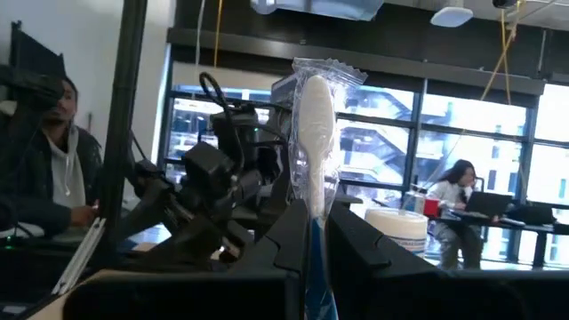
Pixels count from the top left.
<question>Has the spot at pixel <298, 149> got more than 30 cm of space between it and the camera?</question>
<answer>no</answer>
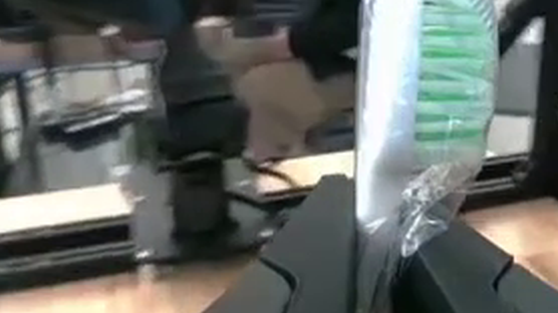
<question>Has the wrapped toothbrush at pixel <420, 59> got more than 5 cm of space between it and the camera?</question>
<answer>yes</answer>
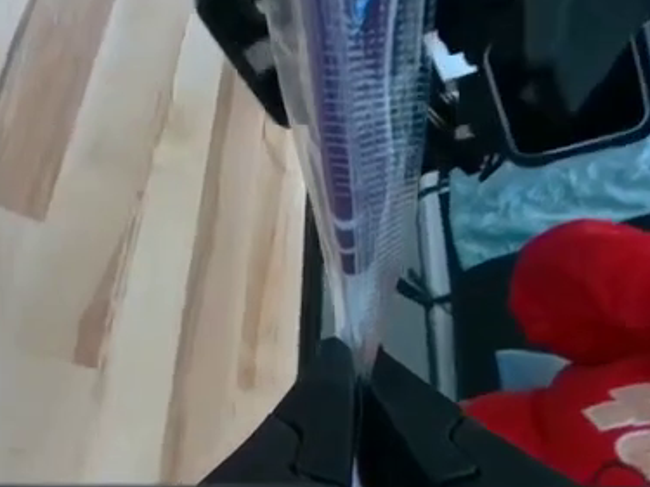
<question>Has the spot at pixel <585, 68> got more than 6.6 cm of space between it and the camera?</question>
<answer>yes</answer>
